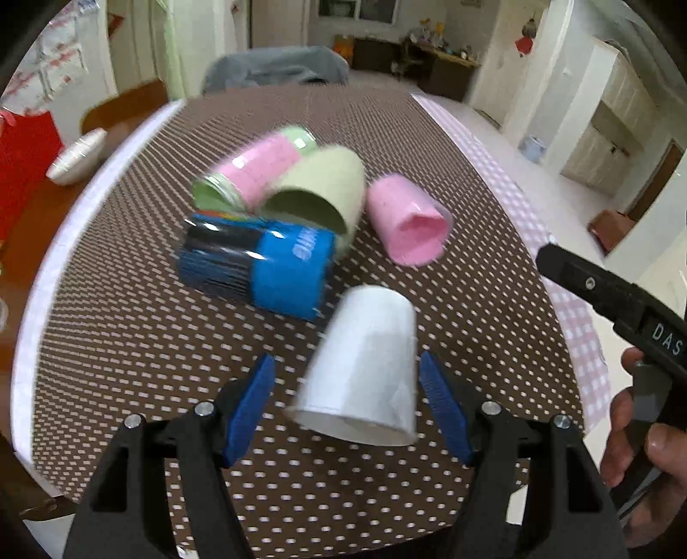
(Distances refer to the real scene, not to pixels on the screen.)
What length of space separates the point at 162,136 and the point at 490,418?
0.61 metres

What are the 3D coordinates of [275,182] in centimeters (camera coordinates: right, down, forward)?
(-5.3, -7.9, 18.4)

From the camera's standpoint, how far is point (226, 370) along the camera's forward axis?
0.17 meters

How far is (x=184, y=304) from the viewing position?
197 mm

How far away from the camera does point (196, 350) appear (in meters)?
0.18

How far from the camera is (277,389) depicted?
174 millimetres

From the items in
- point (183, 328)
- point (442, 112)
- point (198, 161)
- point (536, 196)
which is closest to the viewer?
point (183, 328)

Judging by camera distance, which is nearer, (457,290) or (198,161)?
(457,290)

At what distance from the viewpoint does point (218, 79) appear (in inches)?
24.17

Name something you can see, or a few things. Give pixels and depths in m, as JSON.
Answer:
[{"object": "bench", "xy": [128, 344], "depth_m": 0.169}]

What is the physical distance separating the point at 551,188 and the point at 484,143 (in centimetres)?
87.2

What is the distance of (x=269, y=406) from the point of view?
0.17 meters

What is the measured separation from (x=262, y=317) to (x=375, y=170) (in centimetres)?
23.7

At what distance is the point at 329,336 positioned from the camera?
0.504 feet

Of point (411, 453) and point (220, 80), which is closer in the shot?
point (411, 453)

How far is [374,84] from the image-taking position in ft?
9.17

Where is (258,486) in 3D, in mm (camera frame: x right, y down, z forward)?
(-58, 133, 133)

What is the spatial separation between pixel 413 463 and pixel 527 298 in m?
0.21
